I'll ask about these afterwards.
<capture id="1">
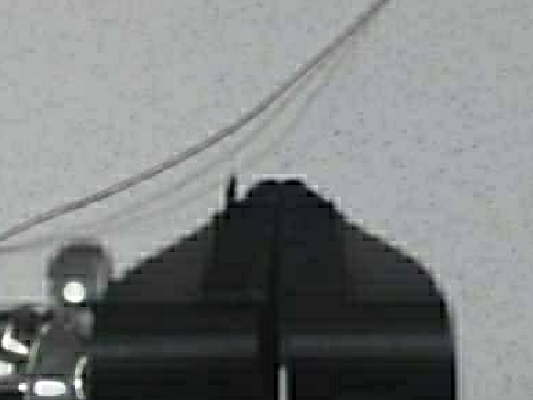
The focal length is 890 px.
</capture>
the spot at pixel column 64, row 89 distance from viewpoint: 46.7 cm
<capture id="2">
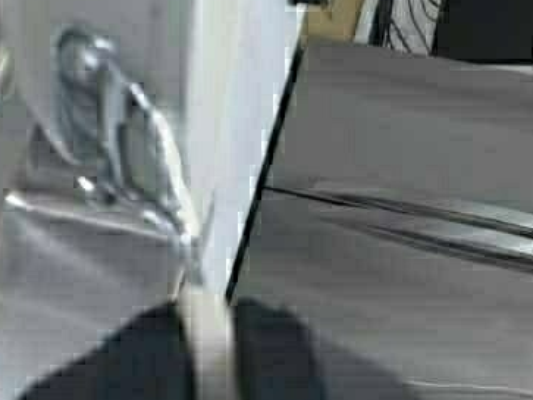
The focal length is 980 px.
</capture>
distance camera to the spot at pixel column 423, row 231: 214.4 cm
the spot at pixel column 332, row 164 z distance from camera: 226.5 cm
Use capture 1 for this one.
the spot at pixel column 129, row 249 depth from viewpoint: 40.8 cm
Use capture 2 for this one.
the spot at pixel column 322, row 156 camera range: 227.8 cm
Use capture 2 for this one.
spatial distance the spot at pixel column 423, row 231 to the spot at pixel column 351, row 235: 15.9 cm
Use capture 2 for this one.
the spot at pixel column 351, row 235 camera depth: 218.7 cm
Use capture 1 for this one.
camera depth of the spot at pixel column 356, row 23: 42.9 cm
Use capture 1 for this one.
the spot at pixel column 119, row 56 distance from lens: 47.0 cm
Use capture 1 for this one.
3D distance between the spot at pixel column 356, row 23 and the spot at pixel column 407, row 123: 6.4 cm
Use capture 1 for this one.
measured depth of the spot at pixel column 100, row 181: 43.1 cm
